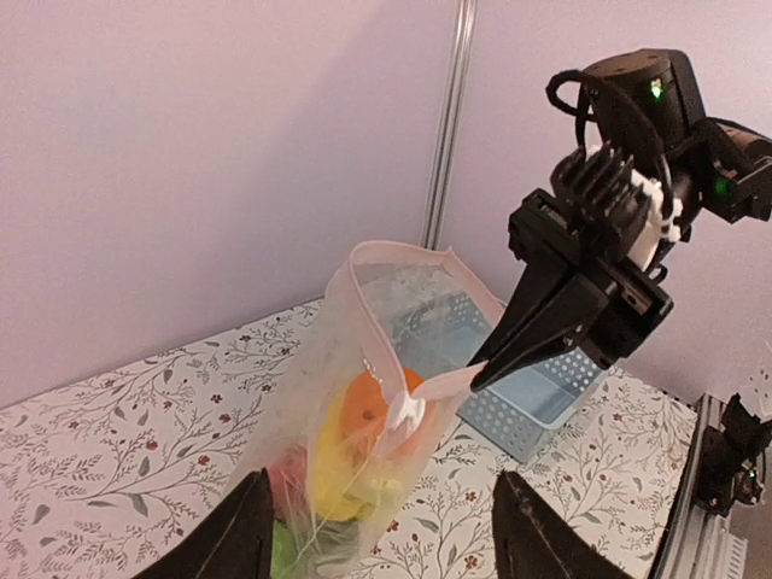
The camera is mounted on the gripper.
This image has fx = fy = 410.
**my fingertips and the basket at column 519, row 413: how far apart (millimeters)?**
413

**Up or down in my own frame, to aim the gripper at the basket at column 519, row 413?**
down

